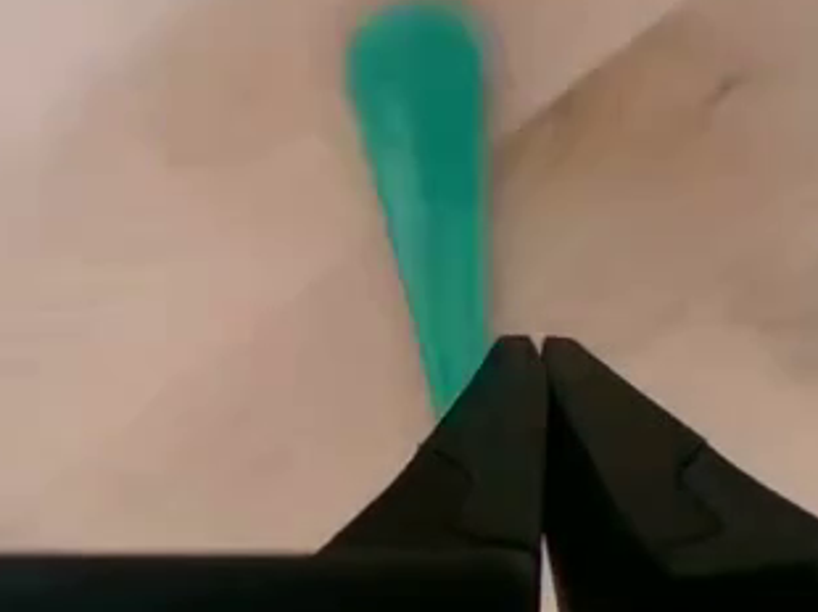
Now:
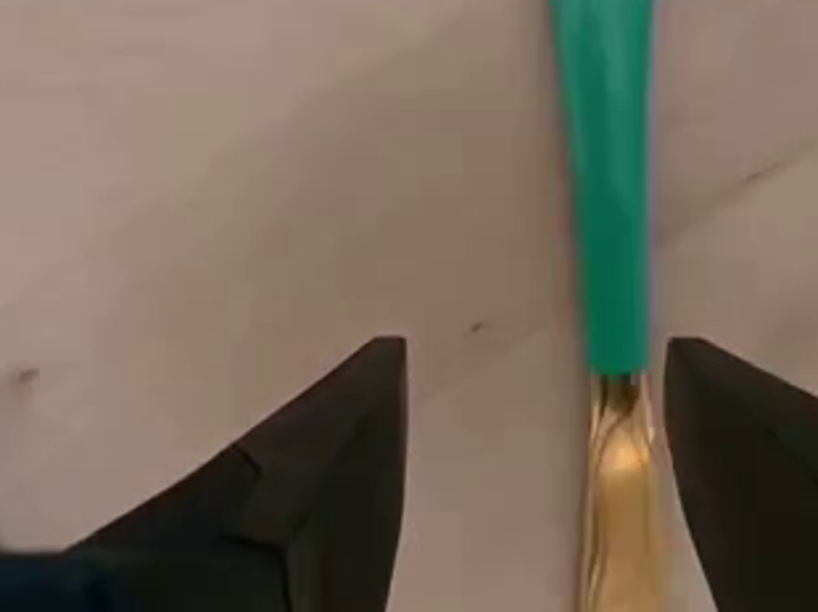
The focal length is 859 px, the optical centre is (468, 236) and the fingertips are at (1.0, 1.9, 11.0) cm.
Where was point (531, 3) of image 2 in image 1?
[382, 260]
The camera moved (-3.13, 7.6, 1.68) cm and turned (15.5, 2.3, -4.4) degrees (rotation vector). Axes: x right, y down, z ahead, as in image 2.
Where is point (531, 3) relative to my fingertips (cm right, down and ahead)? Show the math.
In image 1: (382, 260)
Lens distortion: small
With the camera's turn undone = (382, 260) rotated by (-15.5, -2.3, 4.4) degrees = (331, 492)
Parallax in y = 492 − 3 = 489 px
Pixels from centre = 492 − 236 = 256 px
Depth = (focal length × move down − pixels from centre × move ahead) / parallax = (859 × 7.6 − 256 × 1.68) / 489 = (6528.4 − 430.08) / 489 = 6098.32 / 489 = 12.5 cm
Right of the camera = (x − centre x) × depth / focal length = (531 − 468) × 12.5 / 859 = 0.9 cm
Down from the camera = (y − centre y) × depth / focal length = (3 − 236) × 12.5 / 859 = -3.4 cm
From the fingertips = (right, down, depth) − fingertips = (0.9, -3.4, 12.5) − (1.0, 1.9, 11.0) = (-0.1, -5.3, 1.5) cm
Between the fingers? no
